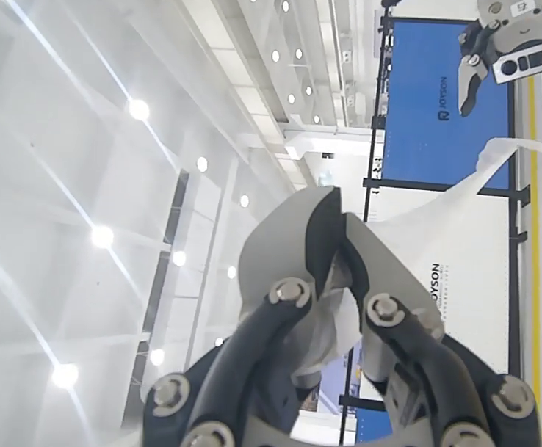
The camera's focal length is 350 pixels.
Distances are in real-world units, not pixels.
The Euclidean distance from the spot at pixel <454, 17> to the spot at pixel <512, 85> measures 0.74 meters.
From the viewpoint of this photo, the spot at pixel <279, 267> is 0.10 meters away.
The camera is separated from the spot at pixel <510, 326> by 1.99 meters.
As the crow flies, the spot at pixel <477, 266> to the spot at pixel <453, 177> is 0.64 meters.
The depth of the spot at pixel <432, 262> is 2.19 meters.
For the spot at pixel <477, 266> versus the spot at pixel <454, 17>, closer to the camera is the spot at pixel <477, 266>.
